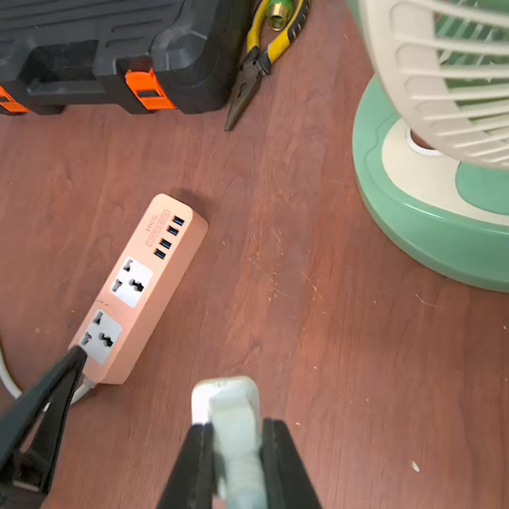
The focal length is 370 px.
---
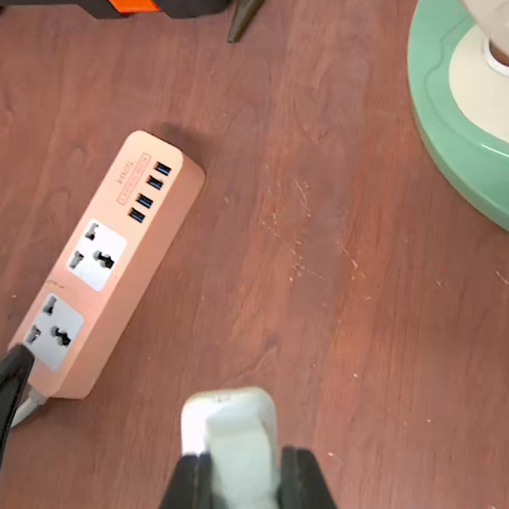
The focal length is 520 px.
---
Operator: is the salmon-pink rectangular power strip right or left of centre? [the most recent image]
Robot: left
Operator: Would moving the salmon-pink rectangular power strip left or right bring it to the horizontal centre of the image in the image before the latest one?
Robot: right
